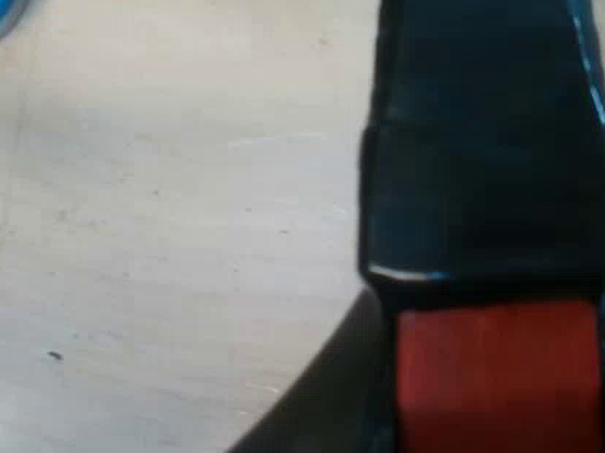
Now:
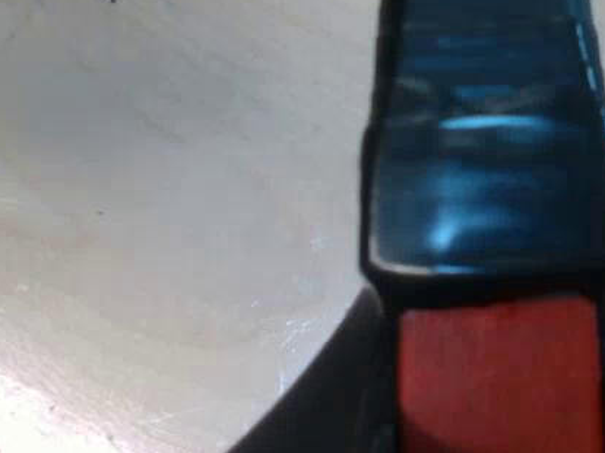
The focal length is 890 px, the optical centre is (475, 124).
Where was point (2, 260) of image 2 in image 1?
out of view
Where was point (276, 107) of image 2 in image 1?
hidden
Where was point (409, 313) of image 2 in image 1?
moved
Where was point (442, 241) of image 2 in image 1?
moved
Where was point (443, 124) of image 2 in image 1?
moved
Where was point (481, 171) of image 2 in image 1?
moved
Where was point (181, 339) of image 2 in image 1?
out of view
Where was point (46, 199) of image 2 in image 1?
out of view
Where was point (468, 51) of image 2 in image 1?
moved
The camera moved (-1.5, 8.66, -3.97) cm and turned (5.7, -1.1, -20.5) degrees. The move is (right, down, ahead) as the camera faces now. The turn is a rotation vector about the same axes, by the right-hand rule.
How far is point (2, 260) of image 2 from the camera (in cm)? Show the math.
Same point in image 1: out of view, so can't triangulate
Depth ≈ 27.1 cm
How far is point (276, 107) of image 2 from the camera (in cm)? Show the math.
Same point in image 1: hidden, so can't triangulate
Depth ≈ 28.9 cm
